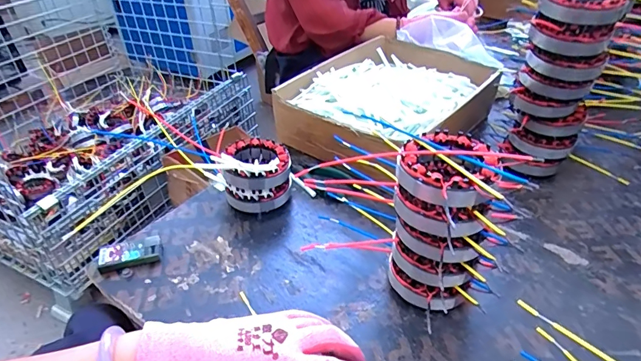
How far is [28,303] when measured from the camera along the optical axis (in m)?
1.162

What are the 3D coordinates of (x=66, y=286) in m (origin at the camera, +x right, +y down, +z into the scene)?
(-0.629, 0.263, 1.043)

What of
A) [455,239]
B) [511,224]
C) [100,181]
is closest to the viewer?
[455,239]

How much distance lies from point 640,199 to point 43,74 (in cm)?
179.5

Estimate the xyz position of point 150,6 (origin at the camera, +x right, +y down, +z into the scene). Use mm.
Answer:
(-587, -599, 1464)

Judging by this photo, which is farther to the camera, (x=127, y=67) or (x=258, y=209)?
(x=127, y=67)

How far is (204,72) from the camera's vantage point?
5.129 feet

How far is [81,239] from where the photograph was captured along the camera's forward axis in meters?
1.023

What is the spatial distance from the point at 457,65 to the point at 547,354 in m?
0.575

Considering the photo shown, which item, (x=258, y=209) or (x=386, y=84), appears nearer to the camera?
(x=258, y=209)

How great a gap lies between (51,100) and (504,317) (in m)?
1.738

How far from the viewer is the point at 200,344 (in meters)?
0.308

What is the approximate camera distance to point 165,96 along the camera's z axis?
1.573 meters

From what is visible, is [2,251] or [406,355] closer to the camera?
[406,355]

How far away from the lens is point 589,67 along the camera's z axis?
1.637 feet

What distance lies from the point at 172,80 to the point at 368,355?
142.6 centimetres

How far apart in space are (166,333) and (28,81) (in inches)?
66.06

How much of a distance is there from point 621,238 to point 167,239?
1.829ft

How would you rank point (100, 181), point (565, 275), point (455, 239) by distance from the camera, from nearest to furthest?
point (455, 239) < point (565, 275) < point (100, 181)

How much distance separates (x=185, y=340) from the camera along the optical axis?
31.0 cm

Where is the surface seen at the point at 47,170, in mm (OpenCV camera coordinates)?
(-780, -28, 1205)

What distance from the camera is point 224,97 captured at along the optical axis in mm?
1356

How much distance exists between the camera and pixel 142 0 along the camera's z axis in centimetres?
141.9
